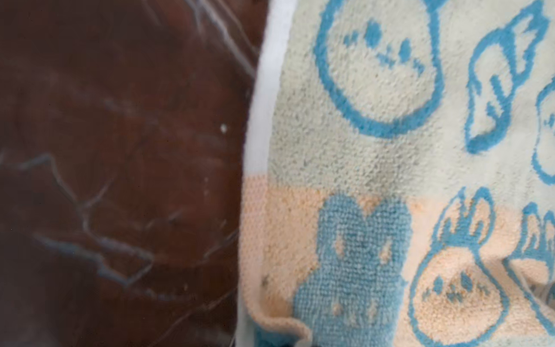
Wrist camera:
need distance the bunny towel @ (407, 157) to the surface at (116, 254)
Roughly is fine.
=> Roughly 9 centimetres
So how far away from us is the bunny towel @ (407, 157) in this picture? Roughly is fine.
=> Roughly 9 centimetres
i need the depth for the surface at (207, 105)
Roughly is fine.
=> Roughly 8 centimetres
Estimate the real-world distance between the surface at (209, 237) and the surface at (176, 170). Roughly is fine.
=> Roughly 2 centimetres
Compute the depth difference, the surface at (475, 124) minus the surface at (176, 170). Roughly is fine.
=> Roughly 2 centimetres
